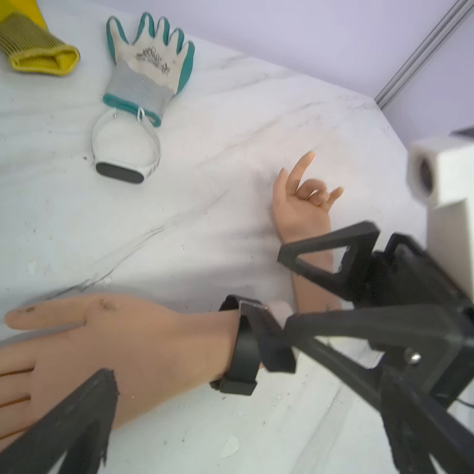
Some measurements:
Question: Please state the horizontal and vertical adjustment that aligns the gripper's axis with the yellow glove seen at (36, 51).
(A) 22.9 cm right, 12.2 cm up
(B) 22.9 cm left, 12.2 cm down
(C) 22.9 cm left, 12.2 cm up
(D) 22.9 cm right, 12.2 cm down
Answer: (C)

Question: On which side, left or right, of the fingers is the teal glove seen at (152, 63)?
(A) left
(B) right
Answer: (A)

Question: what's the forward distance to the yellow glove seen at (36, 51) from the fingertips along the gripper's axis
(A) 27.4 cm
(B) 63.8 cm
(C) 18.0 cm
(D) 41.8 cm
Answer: (A)

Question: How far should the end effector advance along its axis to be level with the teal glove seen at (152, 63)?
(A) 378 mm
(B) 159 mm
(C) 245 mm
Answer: (A)

